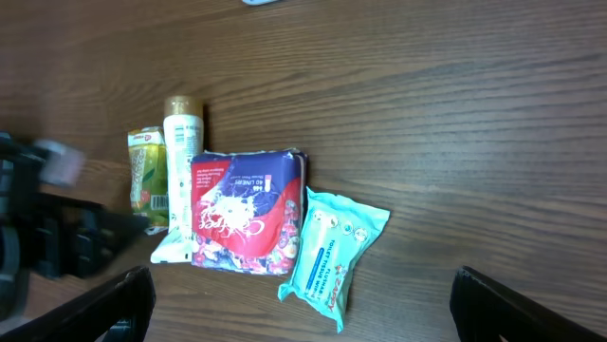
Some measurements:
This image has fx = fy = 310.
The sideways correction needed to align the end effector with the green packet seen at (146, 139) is 20.2cm left.
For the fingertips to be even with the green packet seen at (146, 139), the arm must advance 30.5cm.
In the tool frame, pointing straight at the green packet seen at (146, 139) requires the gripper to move down.
